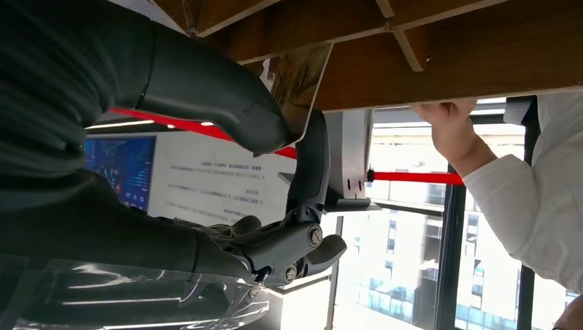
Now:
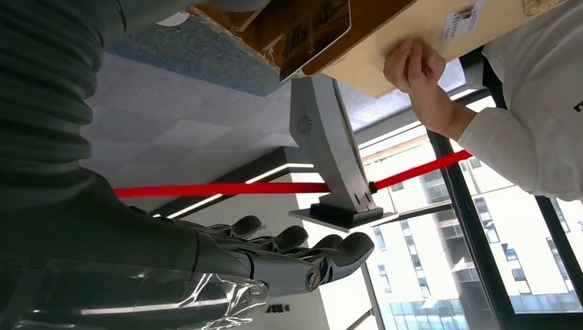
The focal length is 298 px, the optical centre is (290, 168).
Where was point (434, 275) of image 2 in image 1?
[402, 263]
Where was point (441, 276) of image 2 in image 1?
[407, 267]
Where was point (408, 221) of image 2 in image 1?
[397, 211]
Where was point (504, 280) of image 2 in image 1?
[459, 290]
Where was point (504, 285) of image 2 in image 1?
[459, 294]
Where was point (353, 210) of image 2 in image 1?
[340, 194]
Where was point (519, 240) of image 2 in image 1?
[492, 262]
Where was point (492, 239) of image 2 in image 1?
[468, 252]
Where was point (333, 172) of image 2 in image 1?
[336, 149]
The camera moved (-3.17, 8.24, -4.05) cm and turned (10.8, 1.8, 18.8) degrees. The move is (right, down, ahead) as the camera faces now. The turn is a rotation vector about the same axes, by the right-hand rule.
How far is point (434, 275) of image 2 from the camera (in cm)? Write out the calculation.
Same point in image 1: (402, 263)
Lens distortion: small
Corrected for the turn = (402, 263) rotated by (-10.8, -1.8, -18.8) degrees = (434, 283)
Shift in y = 283 - 275 = 8 px, too small to triangulate
Depth ≈ 359.4 cm
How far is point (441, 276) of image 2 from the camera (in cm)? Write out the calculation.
Same point in image 1: (407, 267)
Lens distortion: small
Corrected for the turn = (407, 267) rotated by (-10.8, -1.8, -18.8) degrees = (441, 285)
Shift in y = 285 - 276 = 9 px, too small to triangulate
Depth ≈ 355.1 cm
